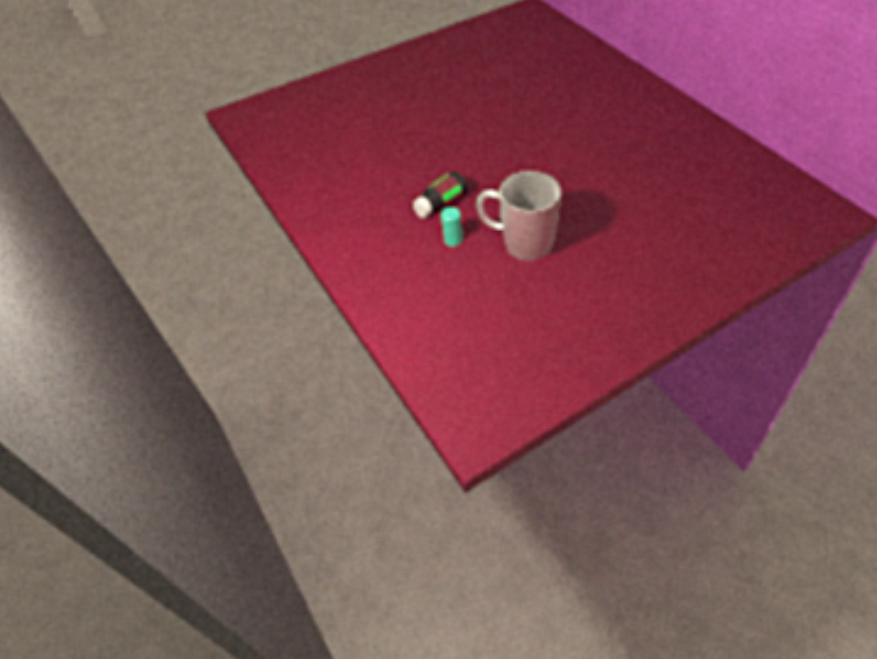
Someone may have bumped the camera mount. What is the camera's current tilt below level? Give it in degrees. 52°
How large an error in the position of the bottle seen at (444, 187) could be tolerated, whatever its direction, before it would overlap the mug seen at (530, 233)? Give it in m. 0.078 m
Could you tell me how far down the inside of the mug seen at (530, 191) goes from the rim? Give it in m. 0.107 m
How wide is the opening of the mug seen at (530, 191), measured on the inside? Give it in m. 0.085 m
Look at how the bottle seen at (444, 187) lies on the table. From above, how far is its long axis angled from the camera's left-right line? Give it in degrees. 43°
